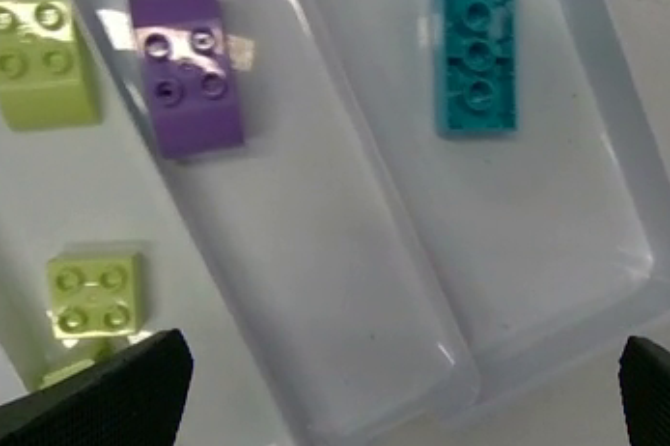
In the camera's view, which direction should the gripper travel to reach the purple lego seen at (178, 27), left or right?
Left.

Between the claim that the teal lego brick seen at (475, 8) is further left than the purple lego seen at (178, 27) and the claim that the purple lego seen at (178, 27) is further left than the teal lego brick seen at (475, 8), which is mistaken, the first claim or the second claim?
The first claim.

Which half, top or bottom, does the teal lego brick seen at (475, 8) occupy after the frame is given a three-quarter turn clockwise?
Top.

